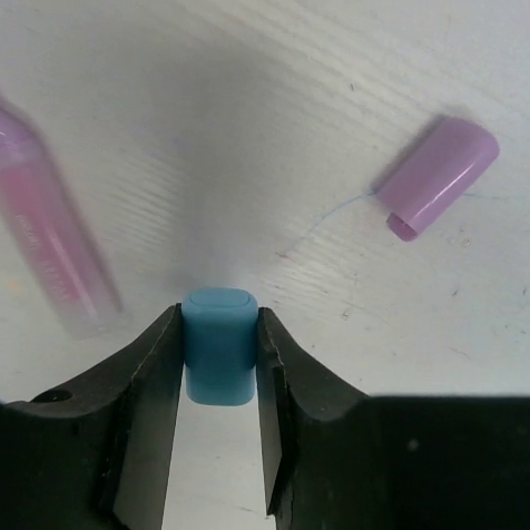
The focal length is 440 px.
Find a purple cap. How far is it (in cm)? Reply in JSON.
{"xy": [460, 148], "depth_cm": 14.7}
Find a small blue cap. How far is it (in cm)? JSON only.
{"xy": [218, 315], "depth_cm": 13.0}
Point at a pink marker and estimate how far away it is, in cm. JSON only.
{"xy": [12, 162], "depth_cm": 15.1}
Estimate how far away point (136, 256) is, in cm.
17.8
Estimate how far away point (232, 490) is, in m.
0.23
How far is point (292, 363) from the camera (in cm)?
9.5
